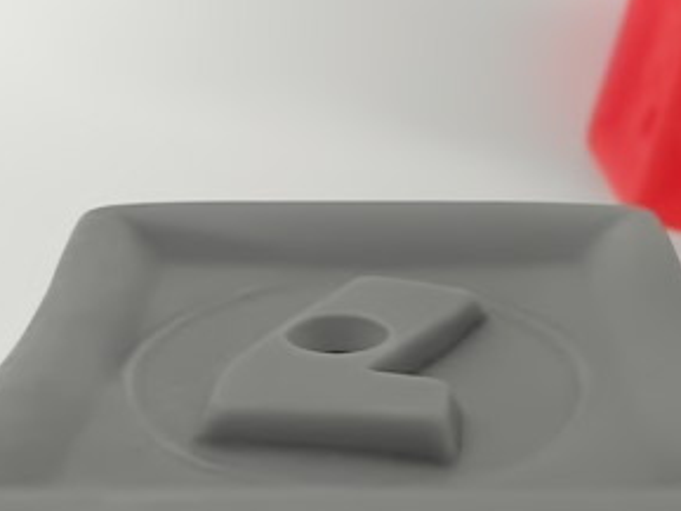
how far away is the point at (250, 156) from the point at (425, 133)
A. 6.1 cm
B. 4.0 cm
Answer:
B
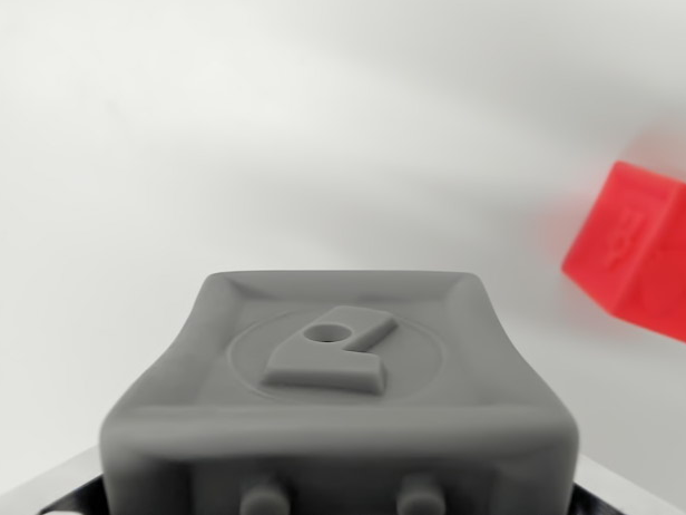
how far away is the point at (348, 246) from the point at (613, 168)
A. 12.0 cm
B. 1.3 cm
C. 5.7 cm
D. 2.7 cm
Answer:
A
